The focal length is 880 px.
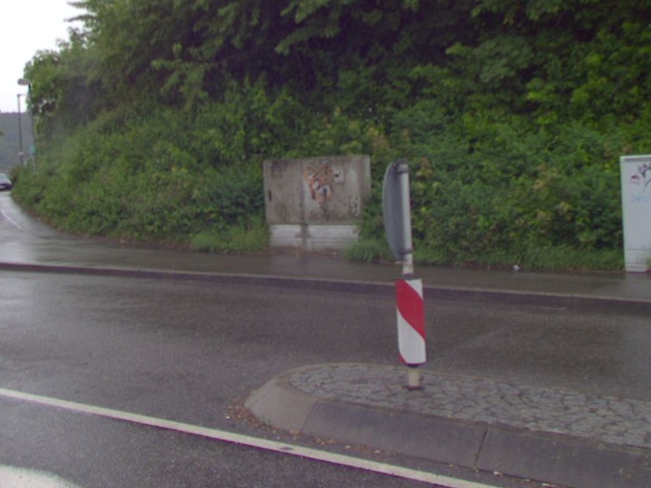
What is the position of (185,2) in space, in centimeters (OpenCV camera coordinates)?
(-280, -473, 1717)

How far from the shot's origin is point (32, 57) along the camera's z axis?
31819mm

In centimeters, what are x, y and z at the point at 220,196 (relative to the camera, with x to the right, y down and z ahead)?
(-198, -85, 1624)

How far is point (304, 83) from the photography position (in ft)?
59.9

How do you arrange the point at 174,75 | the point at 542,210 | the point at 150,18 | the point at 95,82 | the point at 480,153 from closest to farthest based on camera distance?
the point at 542,210, the point at 480,153, the point at 150,18, the point at 174,75, the point at 95,82

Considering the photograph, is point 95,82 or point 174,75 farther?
point 95,82

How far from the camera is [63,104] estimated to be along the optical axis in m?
29.8

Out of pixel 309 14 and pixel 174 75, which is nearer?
pixel 309 14

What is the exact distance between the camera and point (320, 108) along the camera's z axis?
17.7 m

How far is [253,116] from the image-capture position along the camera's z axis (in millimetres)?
16772

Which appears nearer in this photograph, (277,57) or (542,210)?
(542,210)

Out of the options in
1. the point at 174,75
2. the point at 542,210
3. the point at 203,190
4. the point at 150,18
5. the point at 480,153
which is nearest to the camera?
the point at 542,210

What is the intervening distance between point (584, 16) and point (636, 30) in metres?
0.84

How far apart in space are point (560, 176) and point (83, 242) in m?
10.1

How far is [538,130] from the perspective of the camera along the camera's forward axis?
1530 cm

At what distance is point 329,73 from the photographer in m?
19.4

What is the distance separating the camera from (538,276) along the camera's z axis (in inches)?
490

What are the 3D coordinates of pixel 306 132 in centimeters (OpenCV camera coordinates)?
(-39, -208, 1680)

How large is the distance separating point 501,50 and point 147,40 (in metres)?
8.07

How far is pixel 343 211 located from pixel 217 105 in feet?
21.0

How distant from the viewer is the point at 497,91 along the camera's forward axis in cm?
1604

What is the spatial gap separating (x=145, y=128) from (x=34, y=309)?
12.0m

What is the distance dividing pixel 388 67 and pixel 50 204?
9356mm
